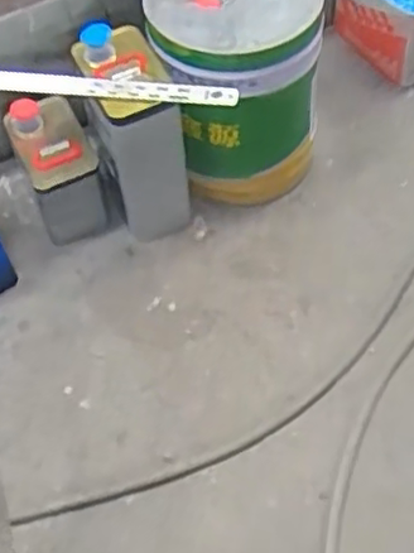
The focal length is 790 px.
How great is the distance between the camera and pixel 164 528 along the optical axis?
1.09m

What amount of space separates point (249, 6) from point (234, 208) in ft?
1.22

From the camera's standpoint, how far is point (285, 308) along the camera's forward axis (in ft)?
4.10

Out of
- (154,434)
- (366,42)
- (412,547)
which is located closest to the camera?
(412,547)

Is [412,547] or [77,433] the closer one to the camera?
[412,547]

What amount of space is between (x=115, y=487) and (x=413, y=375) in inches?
17.57

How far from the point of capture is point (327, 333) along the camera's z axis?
4.015 ft

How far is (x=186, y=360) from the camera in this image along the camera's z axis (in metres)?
1.24

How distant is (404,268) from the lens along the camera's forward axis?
128.5 centimetres

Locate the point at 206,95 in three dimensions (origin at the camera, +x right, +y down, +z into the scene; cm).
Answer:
(-0.1, -25.1, 107.9)

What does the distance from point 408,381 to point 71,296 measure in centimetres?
54.5

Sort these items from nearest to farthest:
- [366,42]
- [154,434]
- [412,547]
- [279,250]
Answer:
[412,547], [154,434], [279,250], [366,42]

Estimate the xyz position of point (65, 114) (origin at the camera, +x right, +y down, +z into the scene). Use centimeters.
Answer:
(-22.8, -26.0, 126.0)

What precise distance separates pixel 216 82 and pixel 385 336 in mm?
453

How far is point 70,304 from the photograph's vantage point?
1313 mm

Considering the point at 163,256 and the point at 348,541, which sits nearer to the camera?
the point at 348,541

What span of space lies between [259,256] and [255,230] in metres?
0.06

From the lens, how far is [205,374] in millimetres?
1215

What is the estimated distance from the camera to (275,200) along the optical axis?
4.433 feet

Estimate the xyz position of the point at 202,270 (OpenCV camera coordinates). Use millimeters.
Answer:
(-7, -11, 1287)

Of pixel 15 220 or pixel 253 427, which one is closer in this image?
pixel 253 427

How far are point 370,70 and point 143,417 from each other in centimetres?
81.3

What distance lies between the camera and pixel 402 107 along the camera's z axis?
57.44 inches
